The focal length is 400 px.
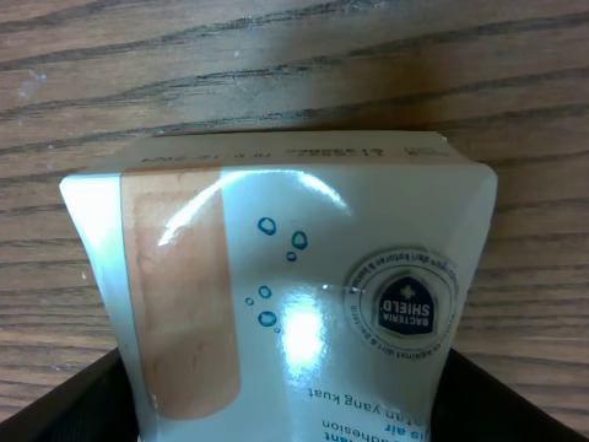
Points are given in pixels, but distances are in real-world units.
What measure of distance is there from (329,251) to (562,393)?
0.348ft

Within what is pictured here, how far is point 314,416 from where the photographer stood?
0.08 metres

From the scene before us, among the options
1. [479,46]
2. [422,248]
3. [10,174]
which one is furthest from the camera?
[10,174]

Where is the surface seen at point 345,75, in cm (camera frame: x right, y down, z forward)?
(1.2, -3.5, 9.5)

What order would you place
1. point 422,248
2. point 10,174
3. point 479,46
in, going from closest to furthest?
point 422,248
point 479,46
point 10,174

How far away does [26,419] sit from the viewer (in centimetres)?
5.9

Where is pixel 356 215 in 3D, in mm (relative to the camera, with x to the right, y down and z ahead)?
(10, -1, 63)

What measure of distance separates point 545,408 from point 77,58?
0.550 ft

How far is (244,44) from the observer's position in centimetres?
9.4

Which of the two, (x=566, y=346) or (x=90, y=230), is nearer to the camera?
(x=90, y=230)

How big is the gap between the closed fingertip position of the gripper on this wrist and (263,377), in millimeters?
21

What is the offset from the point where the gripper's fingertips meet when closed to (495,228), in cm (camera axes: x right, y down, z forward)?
(5.6, -3.2, 1.1)

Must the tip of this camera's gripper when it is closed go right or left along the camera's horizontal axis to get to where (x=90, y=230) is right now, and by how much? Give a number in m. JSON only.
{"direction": "left", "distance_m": 0.031}

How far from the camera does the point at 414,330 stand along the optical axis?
2.66 inches

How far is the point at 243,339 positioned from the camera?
72mm

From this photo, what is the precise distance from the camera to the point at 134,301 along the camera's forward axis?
7.1cm

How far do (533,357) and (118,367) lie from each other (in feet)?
0.37

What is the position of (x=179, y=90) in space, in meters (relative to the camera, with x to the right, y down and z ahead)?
(-0.029, -0.033, 0.099)

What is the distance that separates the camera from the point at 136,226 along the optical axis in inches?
2.62

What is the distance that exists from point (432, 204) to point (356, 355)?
1.15 inches

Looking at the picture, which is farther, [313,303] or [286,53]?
[286,53]

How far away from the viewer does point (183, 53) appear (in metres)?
0.10

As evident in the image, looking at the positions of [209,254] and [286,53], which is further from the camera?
[286,53]

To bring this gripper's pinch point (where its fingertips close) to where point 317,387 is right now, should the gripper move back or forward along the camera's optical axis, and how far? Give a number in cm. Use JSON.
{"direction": "back", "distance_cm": 2.1}

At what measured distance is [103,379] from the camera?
7.4 cm

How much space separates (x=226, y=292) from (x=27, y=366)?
11.5 cm

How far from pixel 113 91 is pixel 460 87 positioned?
0.281 feet
